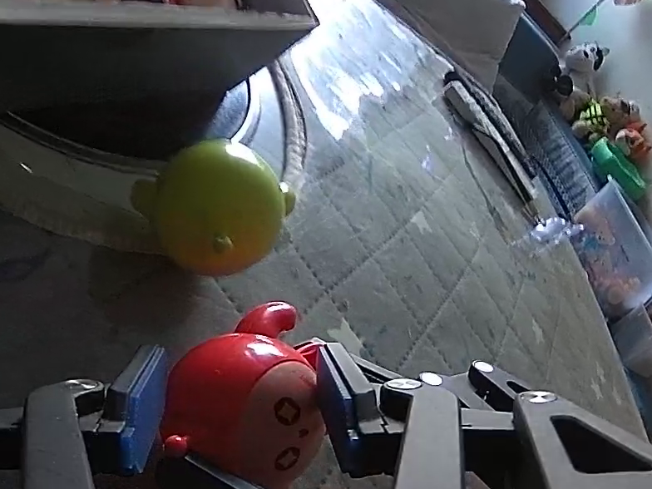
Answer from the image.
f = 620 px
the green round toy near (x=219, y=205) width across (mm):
45
